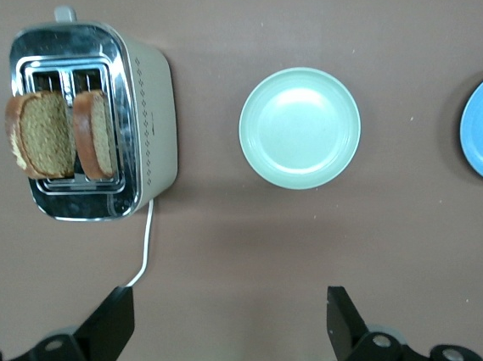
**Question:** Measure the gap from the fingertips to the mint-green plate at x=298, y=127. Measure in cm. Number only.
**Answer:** 42.8

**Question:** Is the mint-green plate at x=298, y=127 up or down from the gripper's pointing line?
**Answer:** up

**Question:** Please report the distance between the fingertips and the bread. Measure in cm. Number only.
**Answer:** 35.3

